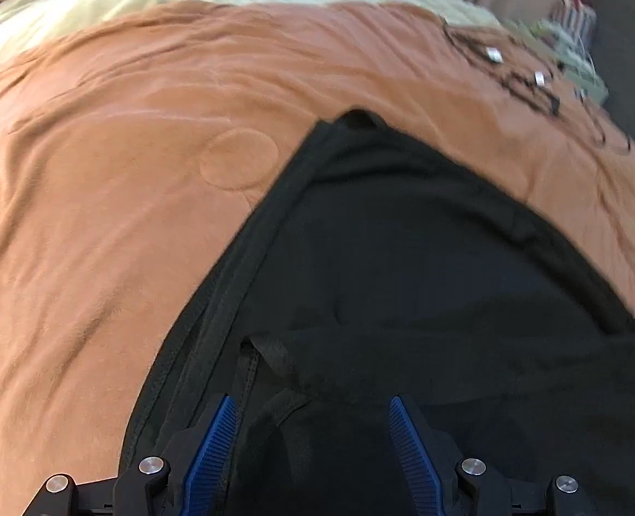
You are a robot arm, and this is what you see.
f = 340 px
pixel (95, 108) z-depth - 23 cm
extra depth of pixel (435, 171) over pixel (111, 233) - 4 cm
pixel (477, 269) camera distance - 20 cm
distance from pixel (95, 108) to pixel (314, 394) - 30 cm
